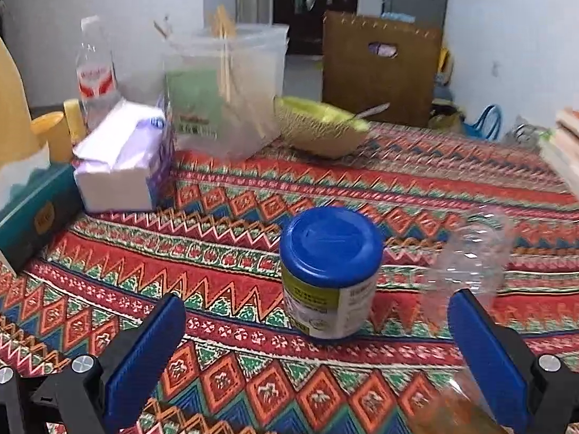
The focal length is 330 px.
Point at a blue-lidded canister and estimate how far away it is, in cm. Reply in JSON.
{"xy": [331, 250], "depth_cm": 18.4}
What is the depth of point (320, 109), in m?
0.48
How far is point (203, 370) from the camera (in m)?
0.21
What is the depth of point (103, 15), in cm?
207.0
